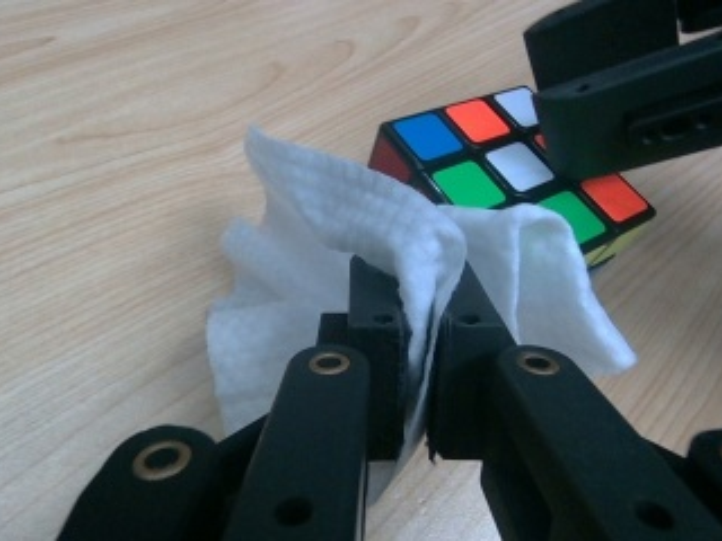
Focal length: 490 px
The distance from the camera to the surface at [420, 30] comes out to 260 millimetres.
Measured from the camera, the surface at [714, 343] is 182 millimetres away.
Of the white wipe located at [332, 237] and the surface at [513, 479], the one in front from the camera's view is the surface at [513, 479].
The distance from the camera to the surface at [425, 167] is 122 millimetres.
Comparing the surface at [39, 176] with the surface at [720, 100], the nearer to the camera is the surface at [720, 100].
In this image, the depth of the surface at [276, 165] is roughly 99 millimetres.
